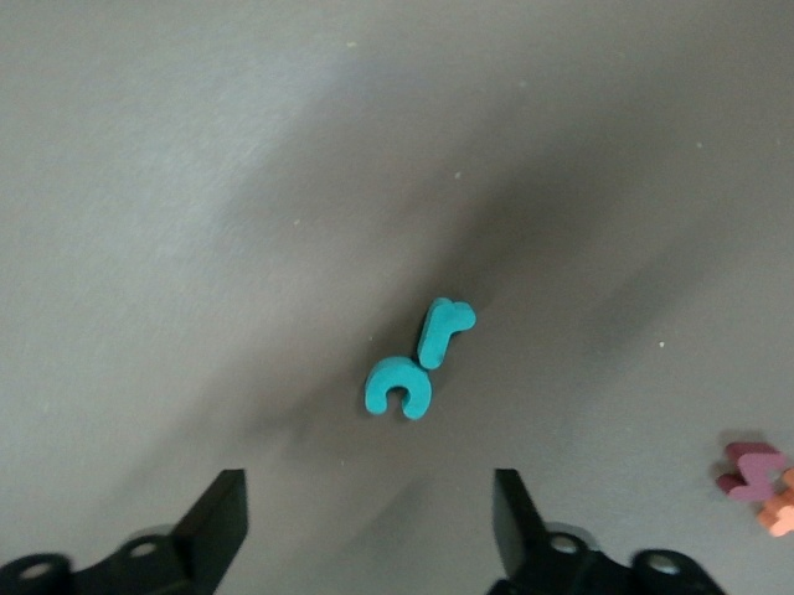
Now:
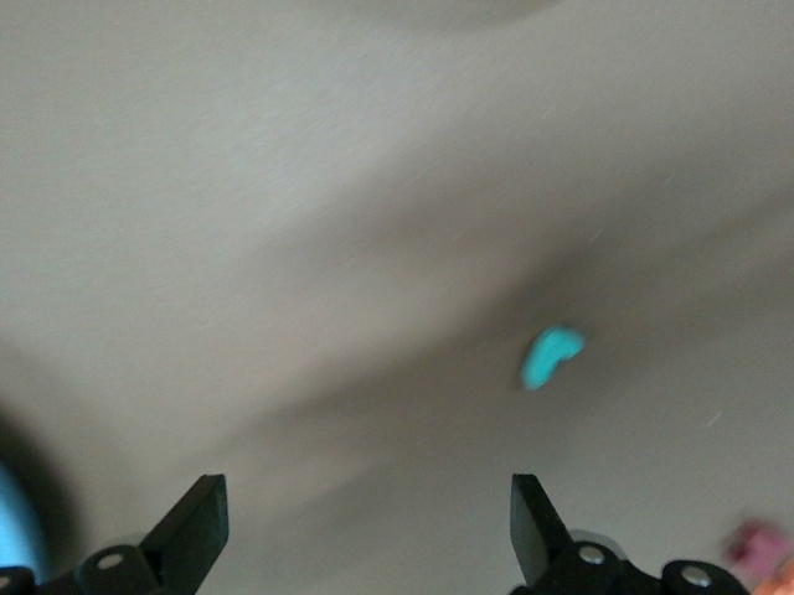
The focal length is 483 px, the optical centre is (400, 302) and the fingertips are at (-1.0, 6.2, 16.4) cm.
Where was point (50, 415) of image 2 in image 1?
out of view
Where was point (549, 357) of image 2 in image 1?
[441, 331]
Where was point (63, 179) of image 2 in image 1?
out of view
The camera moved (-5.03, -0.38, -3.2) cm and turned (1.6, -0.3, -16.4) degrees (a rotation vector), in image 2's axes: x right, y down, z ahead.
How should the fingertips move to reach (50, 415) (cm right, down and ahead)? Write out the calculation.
In image 1: out of view, so can't triangulate
Depth by eye ≈ 21.7 cm
Right of the camera ≈ -16.0 cm
Down from the camera ≈ 5.2 cm
Offset = (right, down, depth) - fingertips = (-16.0, 5.2, 21.7) - (-1.0, 6.2, 16.4) = (-15.0, -1.0, 5.3) cm
If I closed now, would that point be between the fingertips? no
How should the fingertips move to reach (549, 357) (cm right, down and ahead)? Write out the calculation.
In image 1: (441, 331)
Lens distortion: small
With the camera's turn undone = (441, 331) rotated by (-1.6, 0.3, 16.4) degrees = (432, 355)
Disparity in x = 432 - 549 = -117 px
Pixels from centre = 432 - 400 = 32 px
Depth = (focal length · move right - pixels from centre · move ahead) / disparity = (483 · (-5.03) - 32 · (-3.2)) / (-117) = (-2429.49 - (-102.4)) / (-117) = -2327.09 / (-117) = 19.9 cm
Right of the camera = (x - centre x) · depth / focal length = (549 - 400) · 19.9 / 483 = 6.1 cm
Down from the camera = (y - centre y) · depth / focal length = (357 - 302) · 19.9 / 483 = 2.3 cm
Offset = (right, down, depth) - fingertips = (6.1, 2.3, 19.9) - (-1.0, 6.2, 16.4) = (7.1, -3.9, 3.5) cm
If I closed now, would that point be between the fingertips? no
